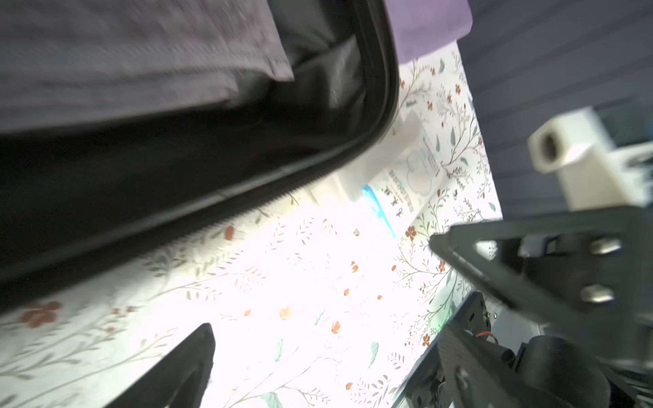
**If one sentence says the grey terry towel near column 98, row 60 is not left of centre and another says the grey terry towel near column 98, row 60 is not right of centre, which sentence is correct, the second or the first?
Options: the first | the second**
the second

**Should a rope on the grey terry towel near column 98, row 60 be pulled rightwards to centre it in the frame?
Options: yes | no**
yes

